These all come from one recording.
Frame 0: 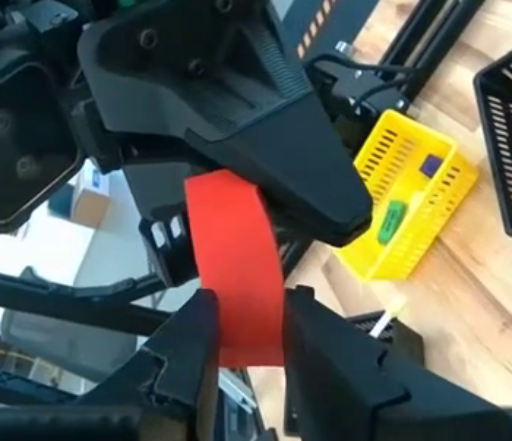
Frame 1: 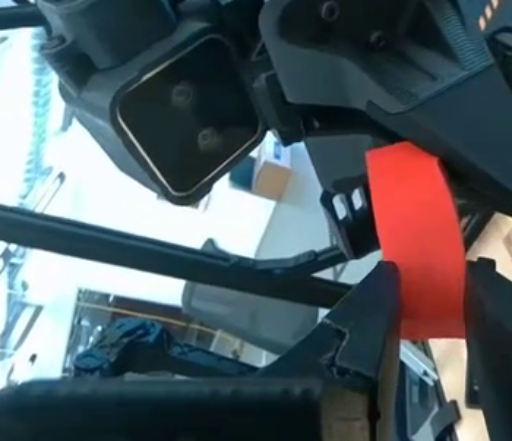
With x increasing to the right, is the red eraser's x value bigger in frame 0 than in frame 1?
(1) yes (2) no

(2)

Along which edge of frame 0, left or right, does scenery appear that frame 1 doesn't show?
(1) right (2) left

(1)

